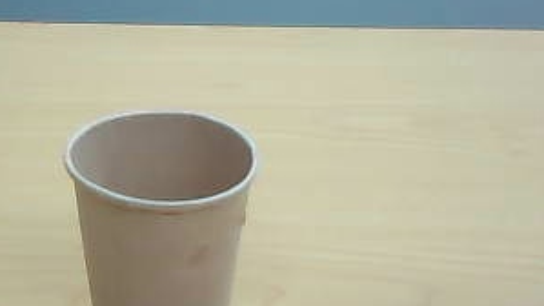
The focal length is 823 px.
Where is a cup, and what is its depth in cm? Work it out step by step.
Position in the image: (160, 246)
Endpoints: (85, 262), (241, 235)
Size in the image = √((241 - 85)² + (262 - 235)²) = 158 px
Physical size ≈ 6.0 cm
Depth = focal length · physical size / size in the image = 823 · 6.0 / 158 = 31.3 cm
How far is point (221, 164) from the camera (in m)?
0.334
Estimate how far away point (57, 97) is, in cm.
58.2
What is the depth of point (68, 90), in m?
0.596
